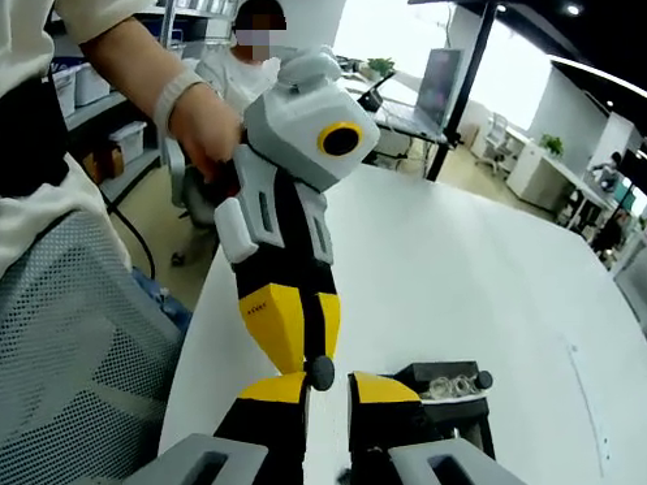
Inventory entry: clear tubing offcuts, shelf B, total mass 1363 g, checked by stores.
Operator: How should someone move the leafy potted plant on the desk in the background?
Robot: Keep it upright, holding the pot
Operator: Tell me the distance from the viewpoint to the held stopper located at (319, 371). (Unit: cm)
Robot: 12.5 centimetres.
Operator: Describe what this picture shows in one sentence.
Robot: In a bright office, a person holds a grey and black gripper with yellow tips over a white table, with a small dark round piece at its tip and another pair of yellow-tipped jaws in the foreground.
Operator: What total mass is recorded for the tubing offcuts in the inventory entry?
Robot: The recorded total mass is 1363 g.
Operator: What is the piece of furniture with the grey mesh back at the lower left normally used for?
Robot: Sitting on
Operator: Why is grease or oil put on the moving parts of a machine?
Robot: It reduces friction and wear between the parts.
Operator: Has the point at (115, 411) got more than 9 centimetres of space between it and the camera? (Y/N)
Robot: Y.
